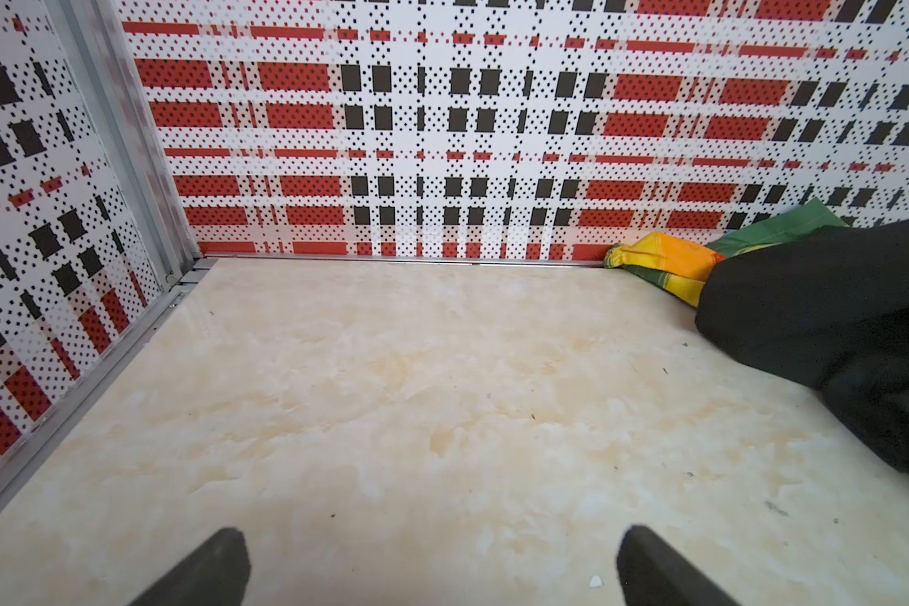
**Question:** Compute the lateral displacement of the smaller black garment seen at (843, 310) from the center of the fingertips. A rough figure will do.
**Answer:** Approximately 32 centimeters right.

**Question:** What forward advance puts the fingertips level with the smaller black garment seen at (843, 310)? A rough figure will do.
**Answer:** 21 centimeters forward.

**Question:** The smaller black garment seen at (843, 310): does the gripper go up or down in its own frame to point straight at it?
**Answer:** Go down.

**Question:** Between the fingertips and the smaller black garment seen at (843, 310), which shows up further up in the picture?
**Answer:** The smaller black garment seen at (843, 310) is further up in the picture.

